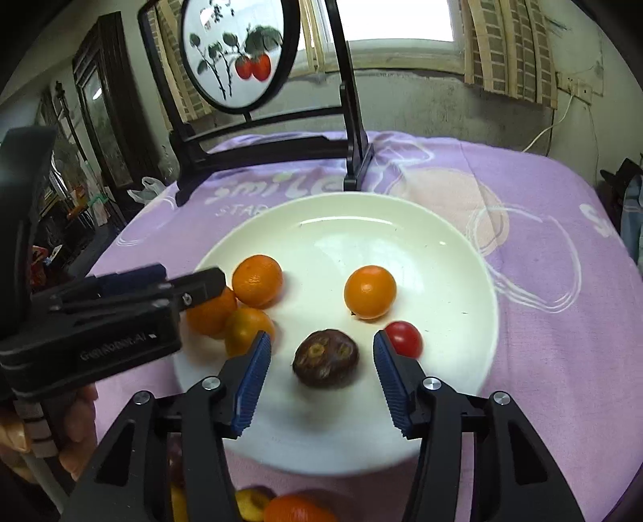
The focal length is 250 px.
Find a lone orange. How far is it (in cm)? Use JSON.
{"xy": [370, 292], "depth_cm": 16.6}
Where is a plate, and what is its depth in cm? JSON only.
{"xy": [402, 224], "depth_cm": 23.1}
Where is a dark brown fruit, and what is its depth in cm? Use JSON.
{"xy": [325, 358], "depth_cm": 14.5}
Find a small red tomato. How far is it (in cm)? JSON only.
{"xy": [404, 338], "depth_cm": 14.1}
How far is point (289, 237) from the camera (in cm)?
26.0
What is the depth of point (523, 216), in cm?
21.7
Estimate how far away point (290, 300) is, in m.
0.21
